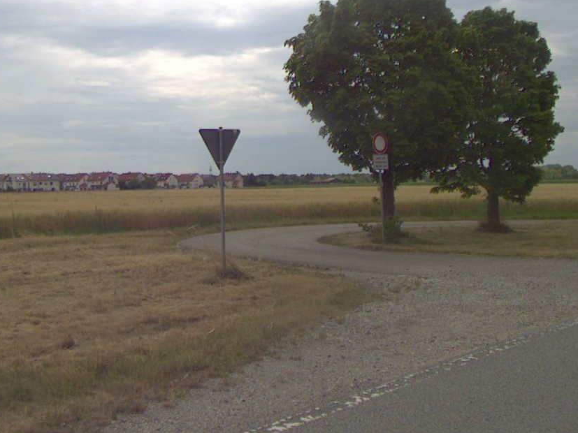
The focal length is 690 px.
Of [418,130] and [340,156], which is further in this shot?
[418,130]

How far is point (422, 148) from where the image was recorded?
2562cm

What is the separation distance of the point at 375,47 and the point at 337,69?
7.89ft

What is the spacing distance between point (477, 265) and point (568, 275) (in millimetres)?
2065

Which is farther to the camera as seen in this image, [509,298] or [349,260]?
[349,260]

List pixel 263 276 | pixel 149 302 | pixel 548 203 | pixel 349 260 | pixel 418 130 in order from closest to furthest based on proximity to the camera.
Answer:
1. pixel 149 302
2. pixel 263 276
3. pixel 349 260
4. pixel 418 130
5. pixel 548 203

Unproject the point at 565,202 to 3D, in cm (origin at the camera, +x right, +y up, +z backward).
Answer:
(1421, 77, -4021)

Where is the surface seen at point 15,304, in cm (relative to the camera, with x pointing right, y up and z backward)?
(-388, -123, -945)

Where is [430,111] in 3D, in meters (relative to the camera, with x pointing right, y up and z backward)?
(4.07, 3.00, -21.64)

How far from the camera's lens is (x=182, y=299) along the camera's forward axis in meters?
10.1

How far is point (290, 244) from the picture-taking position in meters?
21.0

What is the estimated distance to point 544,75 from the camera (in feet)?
87.9

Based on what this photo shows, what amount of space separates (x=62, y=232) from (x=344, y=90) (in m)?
10.7

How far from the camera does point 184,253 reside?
57.2 feet

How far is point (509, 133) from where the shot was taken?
2590 centimetres

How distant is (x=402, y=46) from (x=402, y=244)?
5891 mm

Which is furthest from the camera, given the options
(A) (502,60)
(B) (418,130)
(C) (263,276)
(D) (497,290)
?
(A) (502,60)

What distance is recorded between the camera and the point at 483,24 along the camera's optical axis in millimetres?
28233

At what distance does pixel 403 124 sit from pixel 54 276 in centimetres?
1673

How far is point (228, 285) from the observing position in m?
11.8

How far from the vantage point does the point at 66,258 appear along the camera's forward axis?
628 inches

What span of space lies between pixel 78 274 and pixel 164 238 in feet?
34.5
